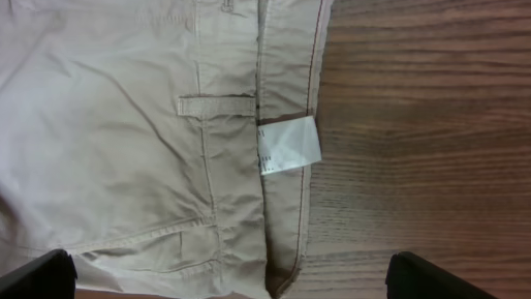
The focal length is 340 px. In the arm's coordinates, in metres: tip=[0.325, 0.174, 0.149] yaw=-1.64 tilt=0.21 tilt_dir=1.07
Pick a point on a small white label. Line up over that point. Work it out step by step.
Small white label: pixel (289, 147)
Spot straight below the gripper: (274, 122)
Error right in the picture ≈ 0.012 m
Error up in the picture ≈ -0.018 m
Picture right, in the arm's axes = (cos(yaw), sin(yaw)) = (cos(-1.64), sin(-1.64)) = (-0.069, -0.998)
Picture up, in the arm's axes = (-sin(yaw), cos(yaw)) = (0.998, -0.069)
Move = error right × picture right + error up × picture up = 0.012 × (-0.069, -0.998) + (-0.018) × (0.998, -0.069) = (-0.019, -0.011) m
Target = tip + move = (0.325, 0.174) + (-0.019, -0.011) = (0.306, 0.163) m
Length of the move = √((-0.019)² + (-0.011)²) = 0.022 m
Already lined up (within 0.02 m)? 0.022 ≥ 0.02, so no
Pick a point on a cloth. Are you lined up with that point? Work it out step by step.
Cloth: pixel (94, 86)
Spot straight below the gripper: (274, 122)
Error right in the picture ≈ -0.143 m
Error up in the picture ≈ 0.020 m
Picture right, in the arm's axes = (cos(yaw), sin(yaw)) = (cos(-1.64), sin(-1.64)) = (-0.069, -0.998)
Picture up, in the arm's axes = (-sin(yaw), cos(yaw)) = (0.998, -0.069)
Move = error right × picture right + error up × picture up = -0.143 × (-0.069, -0.998) + 0.020 × (0.998, -0.069) = (0.030, 0.141) m
Target = tip + move = (0.325, 0.174) + (0.030, 0.141) = (0.355, 0.315) m
Length of the move = √(0.030² + 0.141²) = 0.144 m
Lined up (within 0.02 m)? 0.144 ≥ 0.02, so no
